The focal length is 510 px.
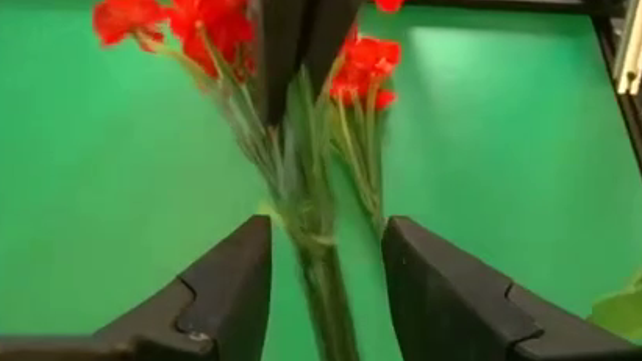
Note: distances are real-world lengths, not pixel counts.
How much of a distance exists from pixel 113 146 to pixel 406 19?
353 mm

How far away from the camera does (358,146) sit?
48.5cm

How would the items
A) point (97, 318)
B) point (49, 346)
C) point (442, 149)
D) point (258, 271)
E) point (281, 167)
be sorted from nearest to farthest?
point (49, 346)
point (258, 271)
point (281, 167)
point (97, 318)
point (442, 149)

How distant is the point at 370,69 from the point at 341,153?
0.095 m

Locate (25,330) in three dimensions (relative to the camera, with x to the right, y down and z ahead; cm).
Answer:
(-24.0, 12.2, 40.1)

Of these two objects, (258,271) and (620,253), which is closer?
(258,271)

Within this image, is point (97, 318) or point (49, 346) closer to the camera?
point (49, 346)

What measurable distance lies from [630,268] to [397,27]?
329 mm

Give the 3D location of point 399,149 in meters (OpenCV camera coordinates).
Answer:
(0.076, -0.031, 0.503)

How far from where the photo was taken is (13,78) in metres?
0.503

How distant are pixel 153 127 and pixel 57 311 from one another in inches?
7.47

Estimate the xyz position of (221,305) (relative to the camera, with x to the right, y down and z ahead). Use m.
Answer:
(-0.013, 0.016, 0.067)

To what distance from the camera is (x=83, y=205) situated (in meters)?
0.453

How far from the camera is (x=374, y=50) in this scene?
1.707ft

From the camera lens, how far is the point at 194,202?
46.4 cm

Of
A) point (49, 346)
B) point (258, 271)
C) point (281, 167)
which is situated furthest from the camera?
point (281, 167)

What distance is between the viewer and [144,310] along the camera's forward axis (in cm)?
6.5

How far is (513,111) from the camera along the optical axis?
1.752 feet

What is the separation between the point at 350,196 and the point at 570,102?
0.856ft

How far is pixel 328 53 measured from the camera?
135 mm

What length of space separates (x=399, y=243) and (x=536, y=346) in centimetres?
3.9

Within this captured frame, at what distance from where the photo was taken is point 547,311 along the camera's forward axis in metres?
0.069

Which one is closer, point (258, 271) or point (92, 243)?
point (258, 271)
